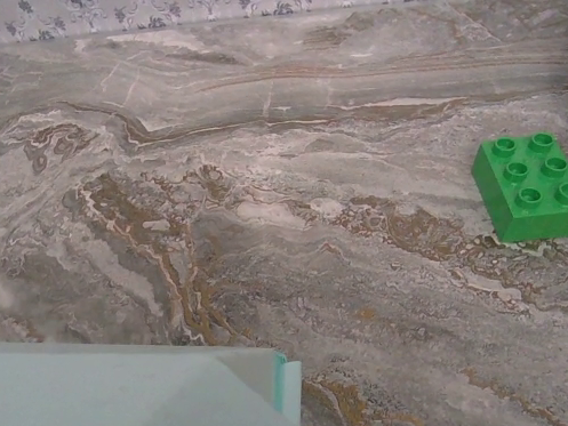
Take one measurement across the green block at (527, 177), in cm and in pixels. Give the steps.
Real span ≈ 5.0 cm
Endpoints: (511, 137), (551, 236)
Span in the image = √((551 - 511)² + (236 - 137)²) = 107 px
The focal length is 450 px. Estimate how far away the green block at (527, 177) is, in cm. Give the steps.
Depth = focal length · real span / span in the image = 450 · 5.0 / 107 = 21.0 cm
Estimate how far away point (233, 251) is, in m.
0.232
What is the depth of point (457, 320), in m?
0.190
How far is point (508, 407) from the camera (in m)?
0.168
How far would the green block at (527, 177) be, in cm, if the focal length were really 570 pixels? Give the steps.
Depth = focal length · real span / span in the image = 570 · 5.0 / 107 = 26.6 cm
